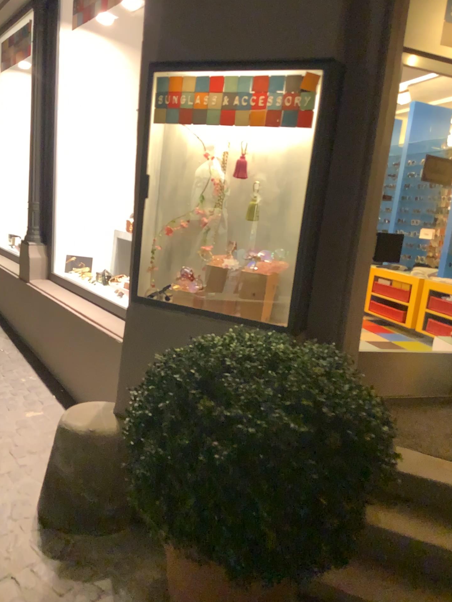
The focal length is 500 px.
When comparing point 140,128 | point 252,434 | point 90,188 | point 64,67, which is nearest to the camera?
point 252,434

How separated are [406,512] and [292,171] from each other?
1.52 meters

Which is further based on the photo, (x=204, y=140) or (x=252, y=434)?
(x=204, y=140)

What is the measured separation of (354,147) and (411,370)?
1.89 metres

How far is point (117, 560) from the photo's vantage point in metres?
1.92

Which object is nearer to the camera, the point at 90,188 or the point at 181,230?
the point at 181,230

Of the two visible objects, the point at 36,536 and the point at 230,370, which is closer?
the point at 230,370

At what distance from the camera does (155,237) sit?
2.20 meters

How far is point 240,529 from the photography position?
1171 millimetres

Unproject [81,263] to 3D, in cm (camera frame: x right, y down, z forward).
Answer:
(-120, -31, 414)

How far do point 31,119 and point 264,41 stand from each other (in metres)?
2.76

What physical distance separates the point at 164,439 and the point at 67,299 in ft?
7.63

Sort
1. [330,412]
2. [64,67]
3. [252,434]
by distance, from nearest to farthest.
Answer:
[252,434] → [330,412] → [64,67]

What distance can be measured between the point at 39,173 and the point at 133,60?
3.96ft

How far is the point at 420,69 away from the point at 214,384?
8.11 ft

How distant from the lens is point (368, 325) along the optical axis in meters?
3.45

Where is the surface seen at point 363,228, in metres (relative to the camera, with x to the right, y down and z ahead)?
(0.56, -0.30, 2.03)

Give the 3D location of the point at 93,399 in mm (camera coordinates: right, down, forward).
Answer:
(-779, 575, 2938)

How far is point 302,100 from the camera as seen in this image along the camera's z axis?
173 centimetres

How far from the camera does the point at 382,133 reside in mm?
2059

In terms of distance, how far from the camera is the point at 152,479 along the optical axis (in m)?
1.27

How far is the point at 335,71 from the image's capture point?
177 cm

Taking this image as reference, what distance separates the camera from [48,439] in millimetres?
2642
